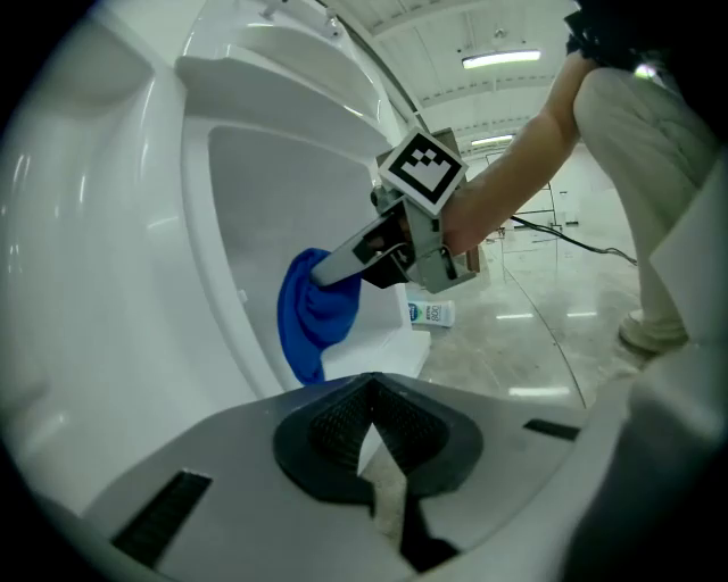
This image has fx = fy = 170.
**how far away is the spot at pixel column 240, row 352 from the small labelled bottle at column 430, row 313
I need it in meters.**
0.401

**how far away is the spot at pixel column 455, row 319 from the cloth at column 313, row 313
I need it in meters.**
0.399

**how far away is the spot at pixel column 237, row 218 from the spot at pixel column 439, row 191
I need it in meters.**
0.280

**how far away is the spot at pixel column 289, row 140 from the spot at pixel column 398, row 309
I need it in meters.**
0.296

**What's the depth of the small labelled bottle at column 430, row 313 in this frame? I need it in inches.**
16.2

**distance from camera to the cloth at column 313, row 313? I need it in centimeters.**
16.7

